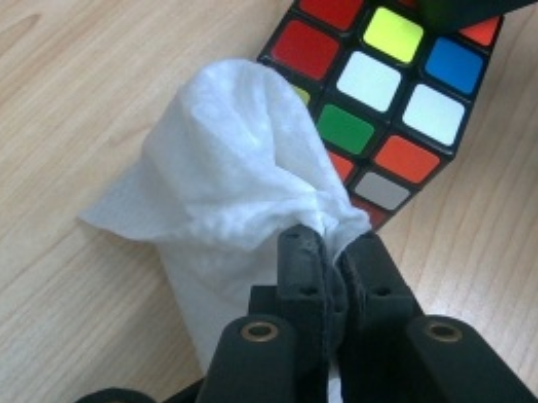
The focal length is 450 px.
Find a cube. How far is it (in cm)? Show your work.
Pixel: (393, 93)
Edge pixels: (268, 65), (465, 131)
Span in pixels = √((465 - 268)² + (131 - 65)²) = 208 px
Actual span ≈ 5.5 cm
Depth = focal length · actual span / span in pixels = 450 · 5.5 / 208 = 11.9 cm
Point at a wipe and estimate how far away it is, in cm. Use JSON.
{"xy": [228, 175], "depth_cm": 8.7}
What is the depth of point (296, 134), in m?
0.092
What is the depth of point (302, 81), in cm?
11.5
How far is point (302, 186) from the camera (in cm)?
8.8
